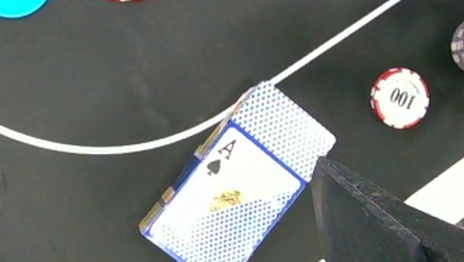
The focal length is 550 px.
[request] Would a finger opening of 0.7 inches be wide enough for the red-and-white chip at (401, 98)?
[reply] No
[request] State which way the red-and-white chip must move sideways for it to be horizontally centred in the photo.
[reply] Left
